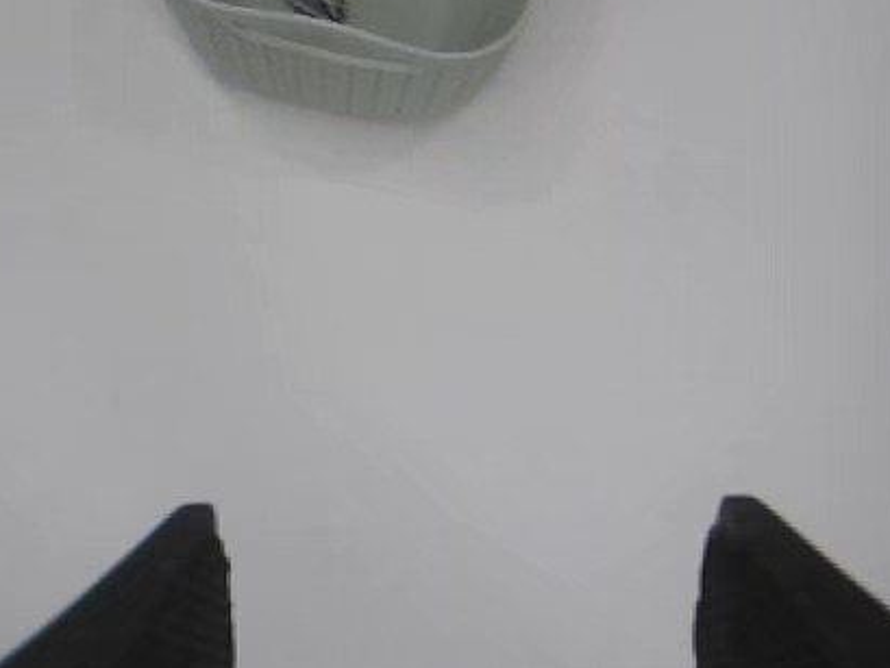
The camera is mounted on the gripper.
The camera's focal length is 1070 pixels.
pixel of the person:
Not visible.
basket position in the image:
<342, 44>
